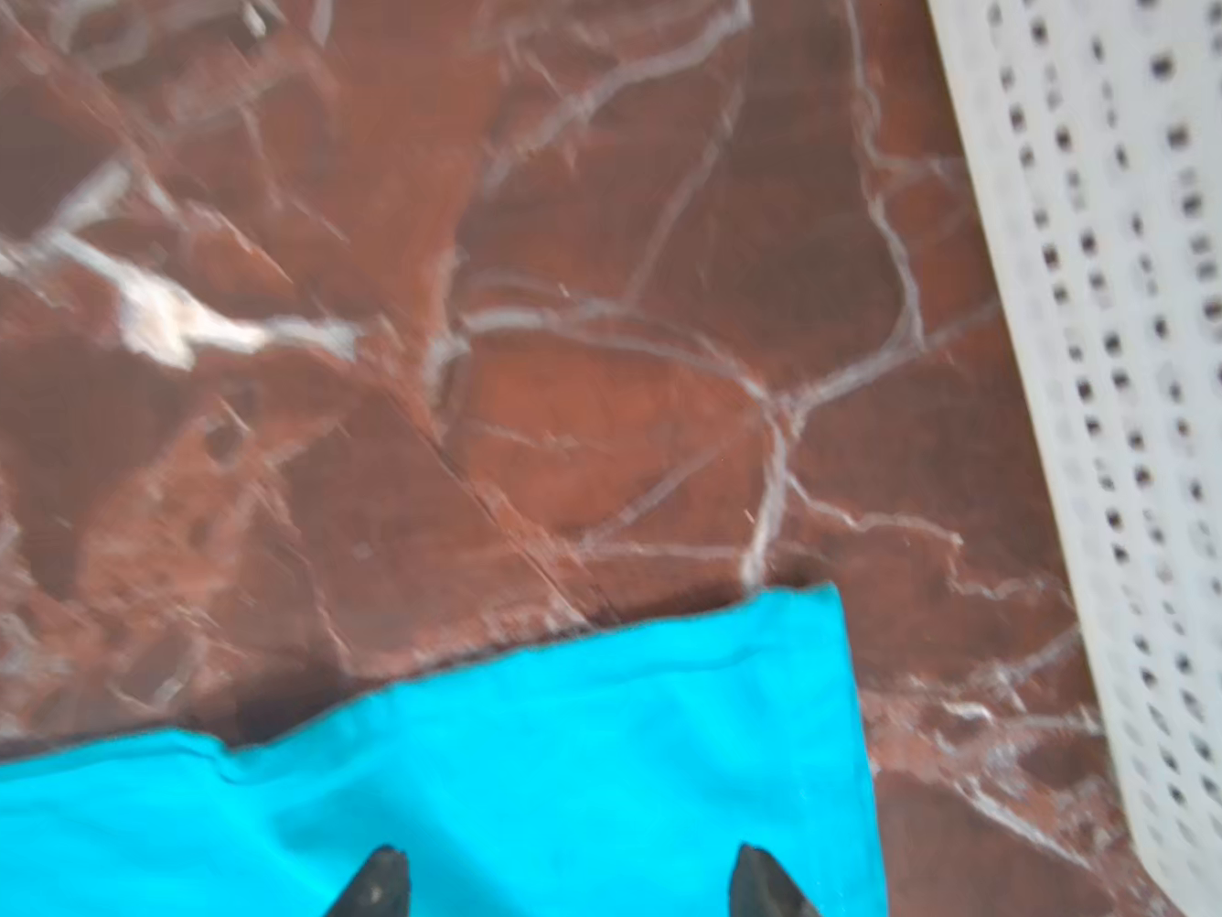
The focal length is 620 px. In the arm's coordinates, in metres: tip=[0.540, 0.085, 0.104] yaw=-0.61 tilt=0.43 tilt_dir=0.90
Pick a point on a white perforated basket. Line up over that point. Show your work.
White perforated basket: at (1211, 126)
Spot straight below the gripper: (549, 687)
Offset right in the picture ≈ 0.112 m
Offset up in the picture ≈ 0.114 m
Picture right, in the arm's axes = (cos(yaw), sin(yaw)) = (cos(-0.61), sin(-0.61)) = (0.820, -0.573)
Picture up, in the arm's axes = (-sin(yaw), cos(yaw)) = (0.573, 0.820)
Move = offset right · picture right + offset up · picture up = 0.112 · (0.820, -0.573) + 0.114 · (0.573, 0.820) = (0.157, 0.029) m
New position = tip + move = (0.540, 0.085) + (0.157, 0.029) = (0.697, 0.114) m
Distance to move = √(0.157² + 0.029²) = 0.160 m
Lined up already (within 0.02 m)? 0.160 ≥ 0.02, so no
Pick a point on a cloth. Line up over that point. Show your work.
Cloth: at (58, 909)
Spot straight below the gripper: (549, 687)
Offset right in the picture ≈ -0.145 m
Offset up in the picture ≈ -0.060 m
Picture right, in the arm's axes = (cos(yaw), sin(yaw)) = (cos(-0.61), sin(-0.61)) = (0.820, -0.573)
Picture up, in the arm's axes = (-sin(yaw), cos(yaw)) = (0.573, 0.820)
Move = offset right · picture right + offset up · picture up = -0.145 · (0.820, -0.573) + (-0.060) · (0.573, 0.820) = (-0.153, 0.034) m
New position = tip + move = (0.540, 0.085) + (-0.153, 0.034) = (0.387, 0.119) m
Distance to move = √((-0.153)² + 0.034²) = 0.157 m
Lined up already (within 0.02 m)? 0.157 ≥ 0.02, so no
